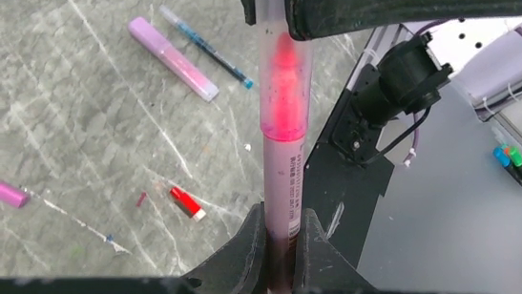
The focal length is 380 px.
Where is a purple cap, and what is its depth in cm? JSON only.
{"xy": [20, 199], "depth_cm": 29.5}
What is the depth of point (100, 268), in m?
0.314
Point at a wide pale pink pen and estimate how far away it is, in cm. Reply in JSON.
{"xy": [138, 28], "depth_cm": 40.5}
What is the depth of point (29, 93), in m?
0.336
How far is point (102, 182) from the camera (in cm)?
34.1
